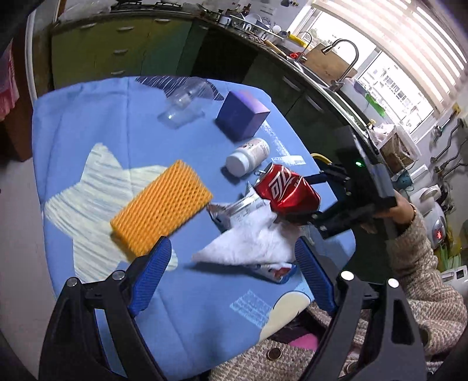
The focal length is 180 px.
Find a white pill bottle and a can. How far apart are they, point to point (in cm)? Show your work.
White pill bottle: pixel (248, 156), depth: about 29.4 cm
Can: pixel (286, 190), depth: about 28.2 cm
Gap in the image plane: about 8.3 cm
Depth gap = 29.4 - 28.2 = 1.2 cm
Distance = sqrt(gap in the image plane^2 + depth gap^2) = sqrt(8.3^2 + 1.2^2) = 8.4 cm
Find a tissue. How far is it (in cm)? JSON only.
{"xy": [257, 239], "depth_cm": 22.3}
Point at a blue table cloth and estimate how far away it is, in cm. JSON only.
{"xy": [123, 123], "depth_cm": 26.8}
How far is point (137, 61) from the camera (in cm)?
113.0
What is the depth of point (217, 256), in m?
0.199
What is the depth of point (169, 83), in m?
0.356
